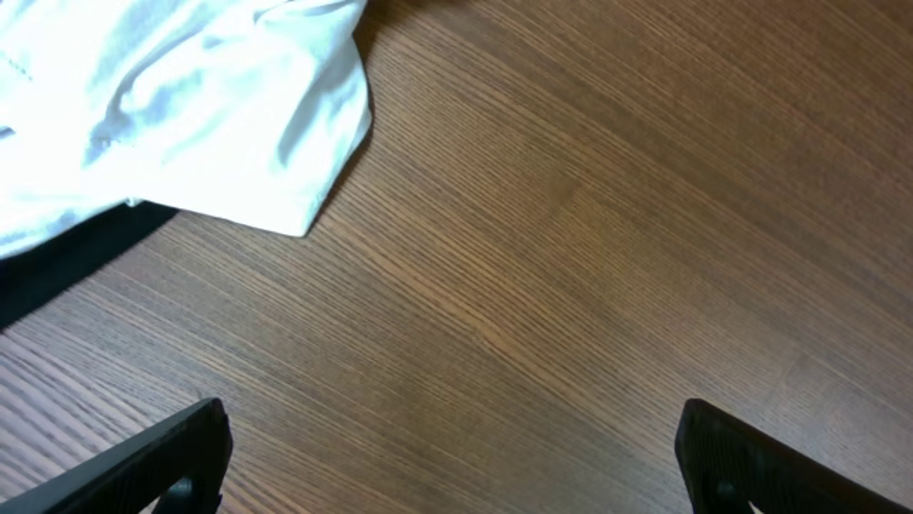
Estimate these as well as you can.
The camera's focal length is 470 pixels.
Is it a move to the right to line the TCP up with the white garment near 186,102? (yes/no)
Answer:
no
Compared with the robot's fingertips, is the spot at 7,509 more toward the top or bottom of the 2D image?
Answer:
bottom
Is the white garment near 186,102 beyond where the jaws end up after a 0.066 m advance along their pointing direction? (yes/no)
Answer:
yes
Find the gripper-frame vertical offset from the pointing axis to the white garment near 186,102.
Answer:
0.046 m up
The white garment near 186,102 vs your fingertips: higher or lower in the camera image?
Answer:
higher
